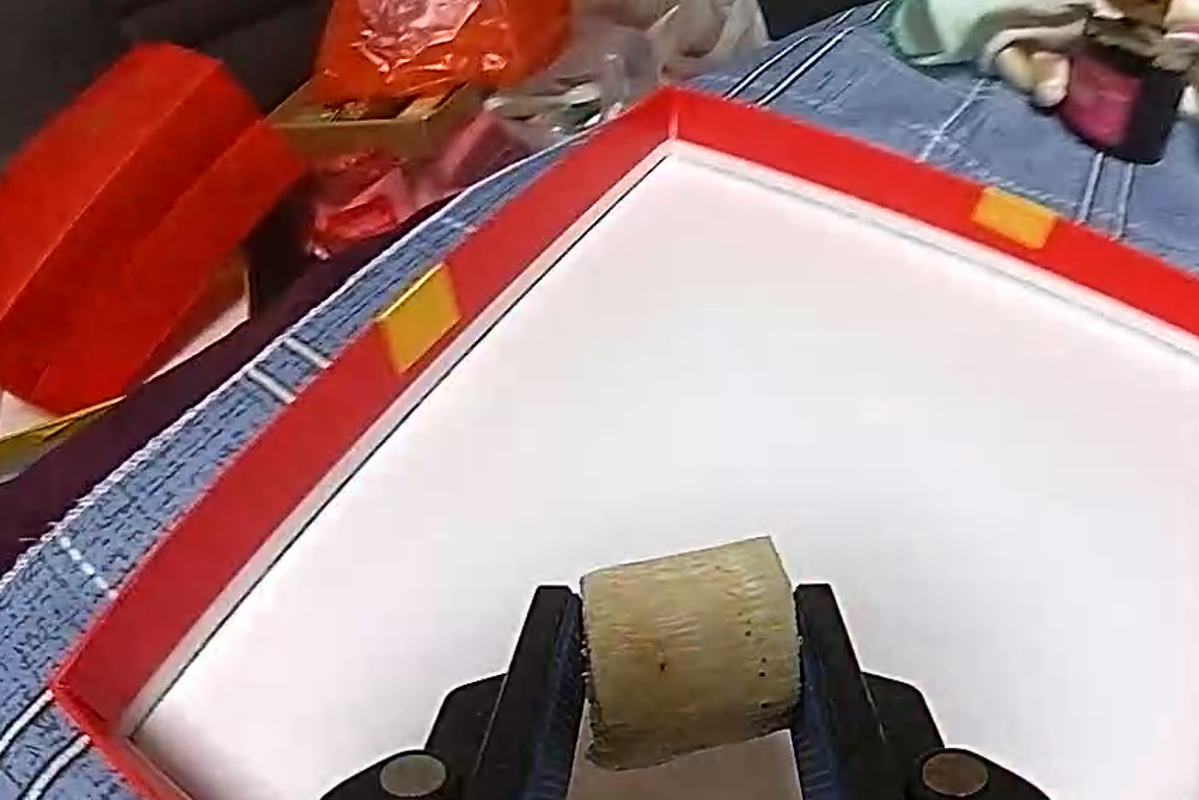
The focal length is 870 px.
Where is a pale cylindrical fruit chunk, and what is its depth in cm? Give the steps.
Position in the image: (688, 664)
Endpoints: (590, 675), (796, 633)
Span in the image = √((796 − 590)² + (675 − 633)²) = 210 px
Actual span ≈ 2.6 cm
Depth = focal length × actual span / span in the image = 870 × 2.6 / 210 = 10.8 cm
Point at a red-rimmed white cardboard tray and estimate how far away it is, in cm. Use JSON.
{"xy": [1018, 221], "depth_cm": 26.0}
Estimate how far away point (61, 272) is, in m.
0.544
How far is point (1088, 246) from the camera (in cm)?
25.4
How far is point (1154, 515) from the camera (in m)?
0.204
